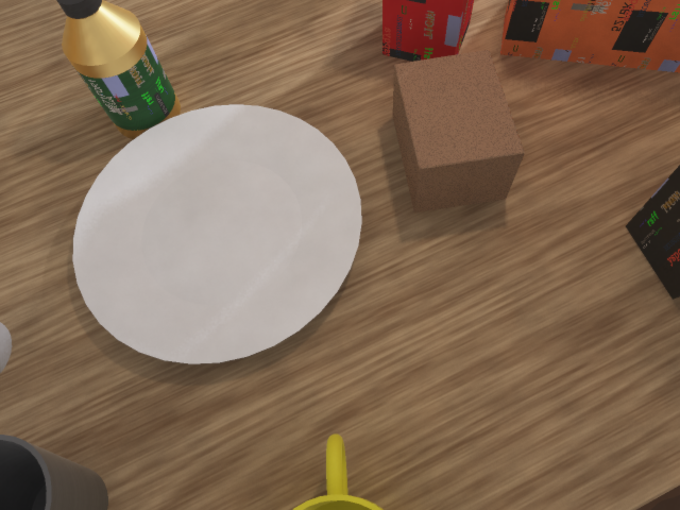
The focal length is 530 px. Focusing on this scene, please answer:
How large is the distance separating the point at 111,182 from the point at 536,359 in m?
0.39

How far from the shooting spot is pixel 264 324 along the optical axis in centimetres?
41.7

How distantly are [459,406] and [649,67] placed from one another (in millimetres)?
375

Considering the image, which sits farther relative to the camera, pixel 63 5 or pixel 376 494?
pixel 63 5

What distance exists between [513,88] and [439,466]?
352 millimetres

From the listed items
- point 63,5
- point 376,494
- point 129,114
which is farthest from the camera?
point 129,114

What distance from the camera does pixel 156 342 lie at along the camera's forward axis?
0.41 metres

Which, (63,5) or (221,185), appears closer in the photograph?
(63,5)

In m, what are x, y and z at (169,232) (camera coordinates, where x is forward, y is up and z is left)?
(0.470, 0.020, 0.150)

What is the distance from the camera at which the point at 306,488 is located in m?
0.38

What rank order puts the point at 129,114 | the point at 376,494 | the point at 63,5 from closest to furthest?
the point at 376,494
the point at 63,5
the point at 129,114

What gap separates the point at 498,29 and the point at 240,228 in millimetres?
335

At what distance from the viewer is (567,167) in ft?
1.55

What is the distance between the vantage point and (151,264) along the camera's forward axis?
0.46m

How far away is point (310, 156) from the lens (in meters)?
0.48

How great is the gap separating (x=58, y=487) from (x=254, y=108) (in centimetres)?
34.2

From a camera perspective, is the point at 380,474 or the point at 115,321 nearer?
the point at 380,474

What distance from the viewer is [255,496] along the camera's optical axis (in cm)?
37.9

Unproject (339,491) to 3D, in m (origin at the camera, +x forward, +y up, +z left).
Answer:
(0.315, -0.139, 0.000)

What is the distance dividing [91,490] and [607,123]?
1.687 ft

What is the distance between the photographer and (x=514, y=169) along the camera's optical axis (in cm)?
42.2

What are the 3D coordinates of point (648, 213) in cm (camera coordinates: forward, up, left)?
(41.1, 3.2, -23.8)

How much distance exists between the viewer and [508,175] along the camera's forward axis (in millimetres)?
429
